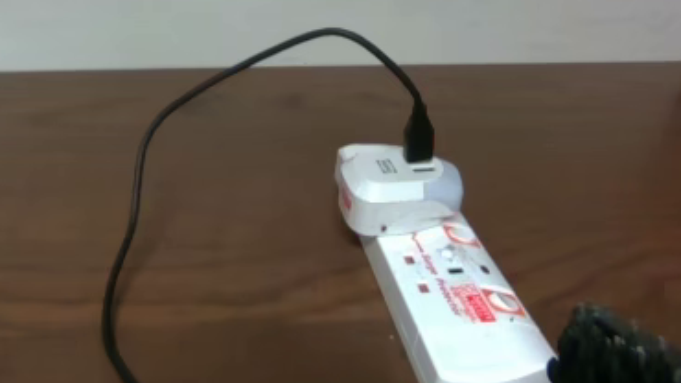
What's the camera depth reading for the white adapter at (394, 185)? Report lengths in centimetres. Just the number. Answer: 35.2
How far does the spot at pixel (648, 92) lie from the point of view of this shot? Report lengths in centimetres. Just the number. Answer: 63.4
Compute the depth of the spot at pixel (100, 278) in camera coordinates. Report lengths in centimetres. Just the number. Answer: 33.5
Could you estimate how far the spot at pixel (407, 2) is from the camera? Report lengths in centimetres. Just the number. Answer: 60.2
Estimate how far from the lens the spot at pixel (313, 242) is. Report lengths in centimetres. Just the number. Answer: 38.7
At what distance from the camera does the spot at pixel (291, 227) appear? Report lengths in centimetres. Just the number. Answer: 39.7
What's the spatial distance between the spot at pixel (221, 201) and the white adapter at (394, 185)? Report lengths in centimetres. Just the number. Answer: 12.8
